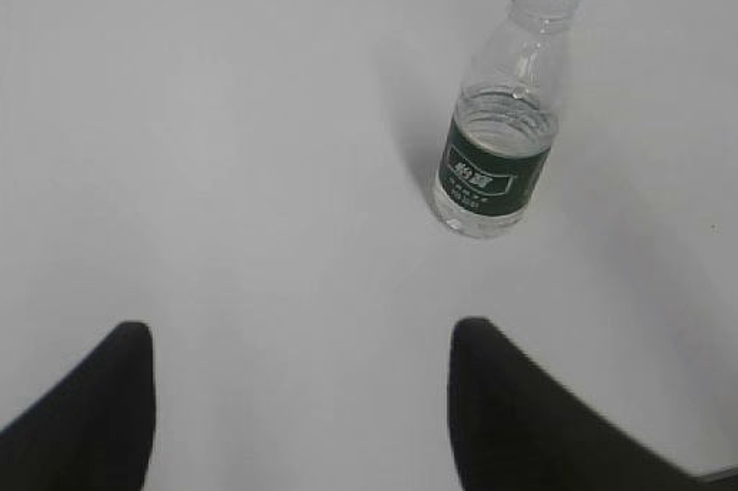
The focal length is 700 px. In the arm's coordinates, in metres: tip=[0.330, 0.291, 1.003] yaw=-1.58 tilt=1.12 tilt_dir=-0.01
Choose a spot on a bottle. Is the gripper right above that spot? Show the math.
Bottle: pixel (496, 120)
Spot straight below the gripper: below the image
Gap right in the image ~ 0.107 m
Gap up in the image ~ 0.222 m
Image right, in the arm's axes = (cos(yaw), sin(yaw)) = (cos(-1.58), sin(-1.58)) = (-0.009, -1.000)
Image up, in the arm's axes = (-sin(yaw), cos(yaw)) = (1.000, -0.009)
Move = gap right * image right + gap up * image up = 0.107 * (-0.009, -1.000) + 0.222 * (1.000, -0.009) = (0.221, -0.109) m
Goal = tip + move = (0.330, 0.291) + (0.221, -0.109) = (0.551, 0.182) m
Distance to move = sqrt(0.221**2 + (-0.109)**2) = 0.246 m
Lined up (within 0.02 m)? 0.246 >= 0.02, so no
